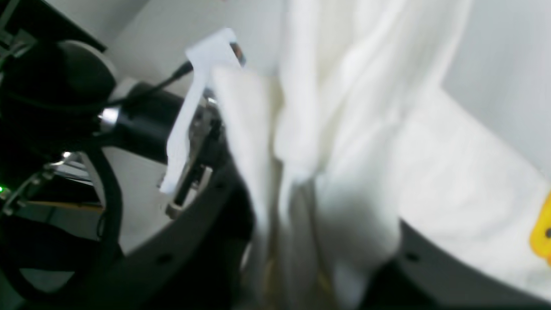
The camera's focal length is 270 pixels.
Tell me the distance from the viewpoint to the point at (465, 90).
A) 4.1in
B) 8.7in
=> B
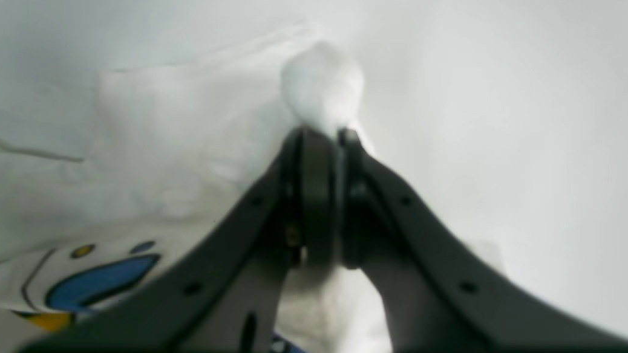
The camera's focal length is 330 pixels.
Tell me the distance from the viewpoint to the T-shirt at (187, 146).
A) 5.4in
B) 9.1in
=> B
